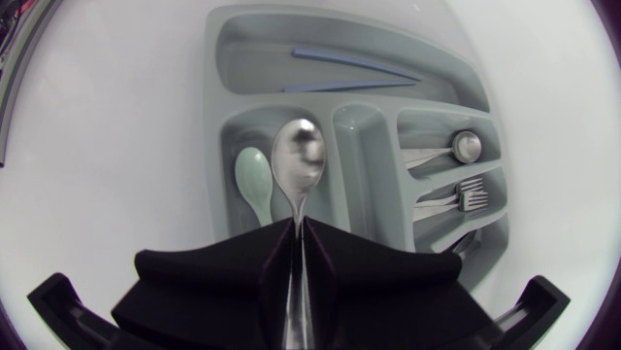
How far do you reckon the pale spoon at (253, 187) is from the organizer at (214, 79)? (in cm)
7.1 centimeters

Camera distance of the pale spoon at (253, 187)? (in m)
0.138 meters

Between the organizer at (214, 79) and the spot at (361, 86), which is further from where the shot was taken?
the spot at (361, 86)

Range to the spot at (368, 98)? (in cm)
14.2 centimeters

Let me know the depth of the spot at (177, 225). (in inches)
4.9 inches

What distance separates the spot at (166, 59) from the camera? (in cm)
13.8 centimeters

